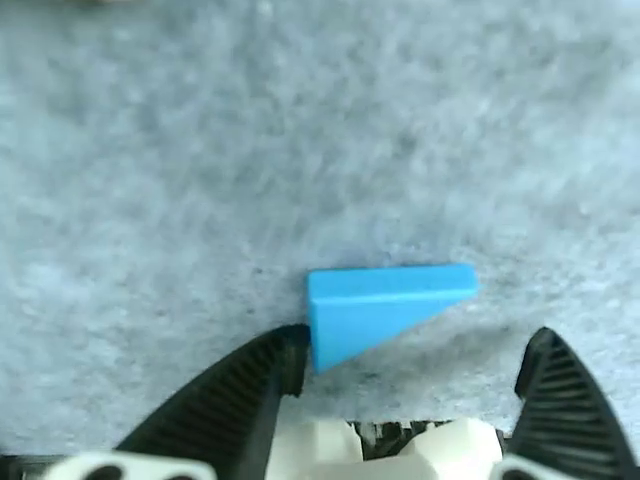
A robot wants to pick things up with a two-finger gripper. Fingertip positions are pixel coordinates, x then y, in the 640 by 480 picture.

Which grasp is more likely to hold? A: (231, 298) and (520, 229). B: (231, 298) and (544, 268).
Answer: B

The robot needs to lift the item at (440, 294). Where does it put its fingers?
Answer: [[378, 372], [388, 187]]

